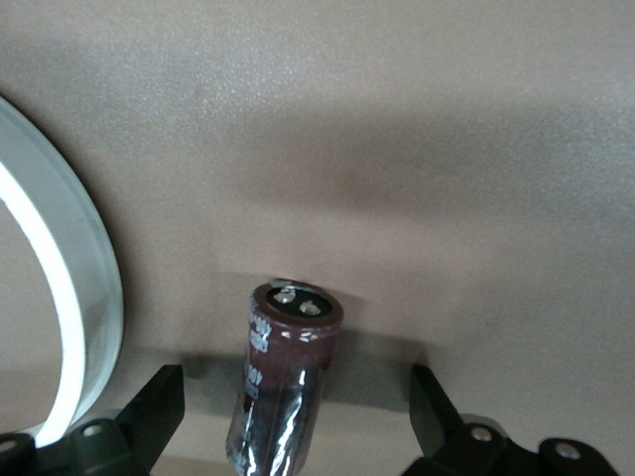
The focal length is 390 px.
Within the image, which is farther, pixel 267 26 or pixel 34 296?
pixel 34 296

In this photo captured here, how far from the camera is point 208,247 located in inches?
5.26

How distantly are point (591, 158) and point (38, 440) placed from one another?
206mm

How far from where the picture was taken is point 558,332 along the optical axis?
0.435 ft

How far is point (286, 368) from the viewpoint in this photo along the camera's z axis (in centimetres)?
11.3

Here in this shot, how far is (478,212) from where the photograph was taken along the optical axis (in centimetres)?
12.3

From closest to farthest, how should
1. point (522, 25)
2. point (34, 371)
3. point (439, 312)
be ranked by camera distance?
point (522, 25) < point (439, 312) < point (34, 371)

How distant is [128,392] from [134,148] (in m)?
0.098

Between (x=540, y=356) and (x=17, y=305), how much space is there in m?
0.196

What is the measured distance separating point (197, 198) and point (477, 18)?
101 millimetres

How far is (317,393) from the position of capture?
0.401 feet

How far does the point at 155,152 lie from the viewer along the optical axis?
126 mm

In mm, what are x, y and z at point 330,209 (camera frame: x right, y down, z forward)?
(3, -11, 126)

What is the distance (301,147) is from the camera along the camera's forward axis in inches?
4.78

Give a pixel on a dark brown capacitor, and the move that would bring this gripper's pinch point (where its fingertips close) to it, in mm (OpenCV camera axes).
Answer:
(288, 367), offset (1, -25, -51)

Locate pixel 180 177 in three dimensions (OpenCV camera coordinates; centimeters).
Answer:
(-4.7, -2.2, 12.7)

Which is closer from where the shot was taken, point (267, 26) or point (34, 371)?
point (267, 26)

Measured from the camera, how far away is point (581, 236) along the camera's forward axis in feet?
0.402
